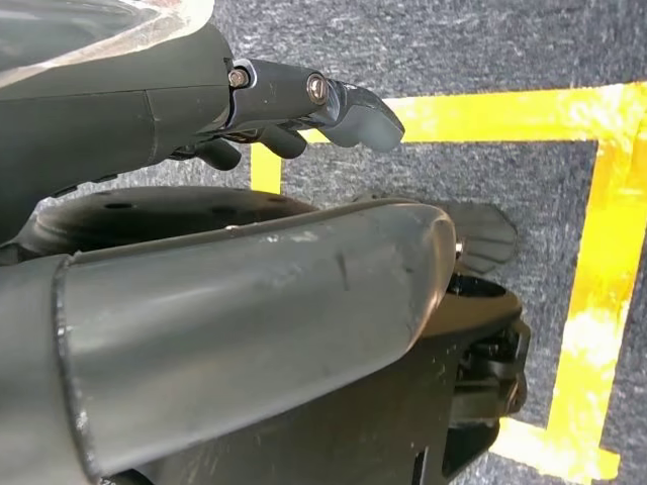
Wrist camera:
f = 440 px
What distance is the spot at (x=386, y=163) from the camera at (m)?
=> Around 0.473 m
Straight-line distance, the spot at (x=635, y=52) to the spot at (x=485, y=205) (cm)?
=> Around 17.2 cm
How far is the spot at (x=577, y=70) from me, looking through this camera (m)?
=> Around 0.404 m
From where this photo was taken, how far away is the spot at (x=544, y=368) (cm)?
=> Around 47.1 cm
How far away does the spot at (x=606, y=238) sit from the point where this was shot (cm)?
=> Around 42.7 cm
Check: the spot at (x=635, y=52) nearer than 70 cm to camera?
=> Yes
